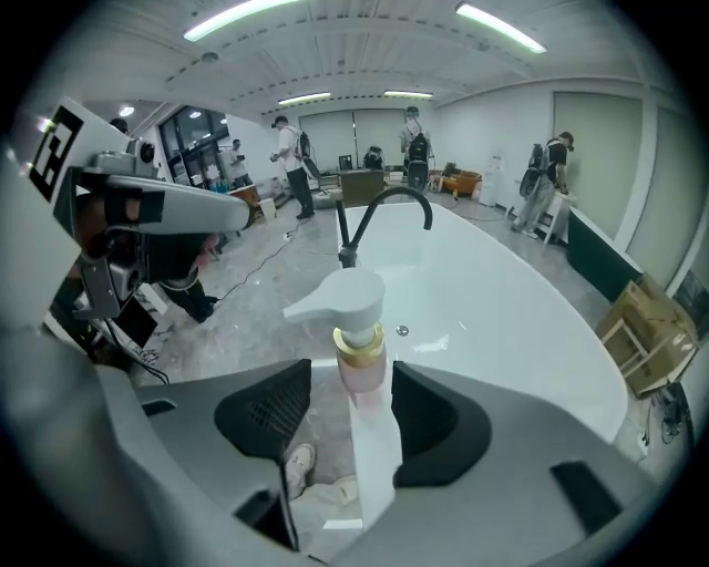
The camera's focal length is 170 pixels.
> The tub located at column 499, row 299 is it farther from camera than the spot at column 464, row 193? (Y/N)
N
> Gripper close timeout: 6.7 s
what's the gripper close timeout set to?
6.7 s
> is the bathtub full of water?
No, the tub looks empty.
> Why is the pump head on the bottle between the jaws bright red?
It isn't red, the pump head is white with a gold collar.
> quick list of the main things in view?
Pump bottle, bathtub, black faucet, gripper jaws, people, cardboard box
